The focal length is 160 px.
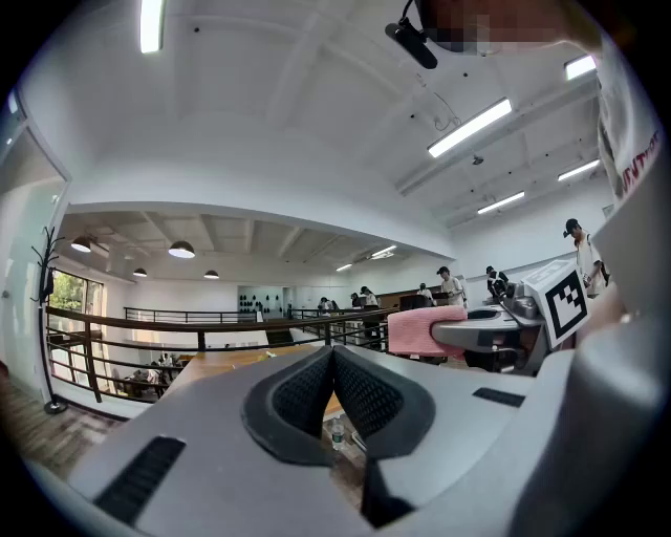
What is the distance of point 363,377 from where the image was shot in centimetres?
7.1

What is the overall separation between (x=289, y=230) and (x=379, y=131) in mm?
3840

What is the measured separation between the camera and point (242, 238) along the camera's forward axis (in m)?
5.125

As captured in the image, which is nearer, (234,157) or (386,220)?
(234,157)

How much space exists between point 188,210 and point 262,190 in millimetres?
828

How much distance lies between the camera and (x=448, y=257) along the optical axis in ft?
12.811

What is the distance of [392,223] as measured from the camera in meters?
2.710

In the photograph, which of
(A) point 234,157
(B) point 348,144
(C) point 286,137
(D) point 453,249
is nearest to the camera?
(A) point 234,157

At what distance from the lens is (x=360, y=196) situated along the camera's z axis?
2.446 metres

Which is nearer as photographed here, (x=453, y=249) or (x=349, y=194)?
(x=349, y=194)

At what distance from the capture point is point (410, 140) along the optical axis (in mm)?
2137

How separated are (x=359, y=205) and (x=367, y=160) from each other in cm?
115.5

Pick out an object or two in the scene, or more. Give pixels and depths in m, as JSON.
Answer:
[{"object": "pink cloth", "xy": [427, 329], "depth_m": 0.180}]

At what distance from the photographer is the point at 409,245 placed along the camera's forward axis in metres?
2.859

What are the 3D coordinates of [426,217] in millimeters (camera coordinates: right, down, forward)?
(2416, -1340, 3618)

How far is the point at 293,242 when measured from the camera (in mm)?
5676

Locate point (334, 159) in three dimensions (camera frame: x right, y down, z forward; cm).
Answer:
(4.9, -185.9, 236.8)

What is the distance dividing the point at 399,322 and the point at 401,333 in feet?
0.049
